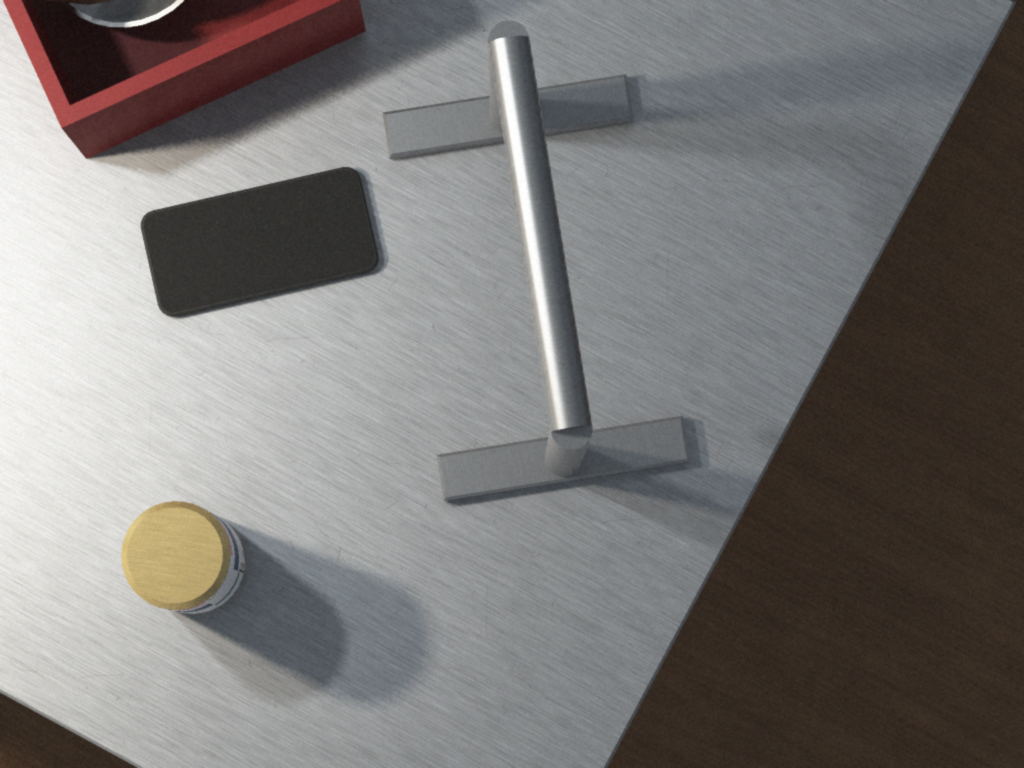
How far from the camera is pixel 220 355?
2099mm

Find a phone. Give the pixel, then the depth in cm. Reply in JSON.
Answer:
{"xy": [259, 241], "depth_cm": 209.7}

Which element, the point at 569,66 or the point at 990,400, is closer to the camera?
the point at 569,66

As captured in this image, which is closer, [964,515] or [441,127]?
[441,127]

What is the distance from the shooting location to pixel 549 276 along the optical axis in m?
1.831

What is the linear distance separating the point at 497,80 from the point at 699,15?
0.310 meters

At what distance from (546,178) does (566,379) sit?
4.53 inches

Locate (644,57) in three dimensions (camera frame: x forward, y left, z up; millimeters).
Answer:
(2117, -86, 213)

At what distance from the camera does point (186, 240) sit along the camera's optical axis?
82.57 inches

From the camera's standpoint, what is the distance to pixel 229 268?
2.096 meters

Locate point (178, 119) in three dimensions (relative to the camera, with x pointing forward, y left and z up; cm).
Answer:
(211.3, 21.7, 17.2)

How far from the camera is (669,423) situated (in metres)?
2.084

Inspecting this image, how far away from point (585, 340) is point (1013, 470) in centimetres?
72.1

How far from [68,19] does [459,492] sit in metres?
0.400

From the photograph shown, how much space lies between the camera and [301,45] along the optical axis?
2.072 m

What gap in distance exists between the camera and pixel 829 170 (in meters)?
2.111

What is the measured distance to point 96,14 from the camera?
2.076 m
